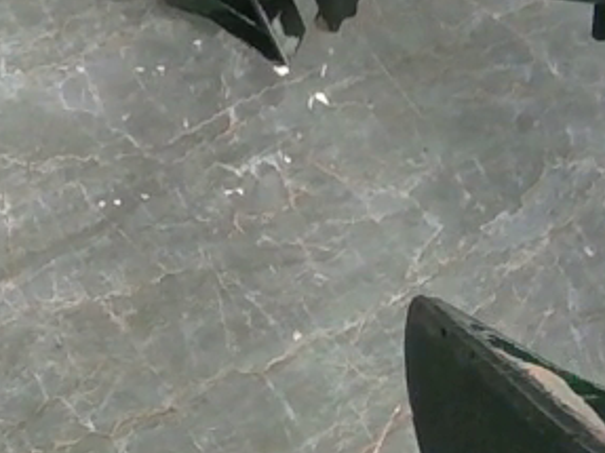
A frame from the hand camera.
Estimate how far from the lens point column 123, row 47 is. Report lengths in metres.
It's roughly 0.450 metres from the lens.
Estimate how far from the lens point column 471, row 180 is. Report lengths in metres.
It's roughly 0.490 metres from the lens.
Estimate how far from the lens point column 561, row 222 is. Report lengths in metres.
It's roughly 0.500 metres from the lens.
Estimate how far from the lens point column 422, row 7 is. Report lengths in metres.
It's roughly 0.523 metres from the lens.
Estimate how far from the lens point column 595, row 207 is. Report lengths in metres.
It's roughly 0.510 metres from the lens.
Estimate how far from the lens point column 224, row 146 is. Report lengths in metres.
It's roughly 0.449 metres from the lens.
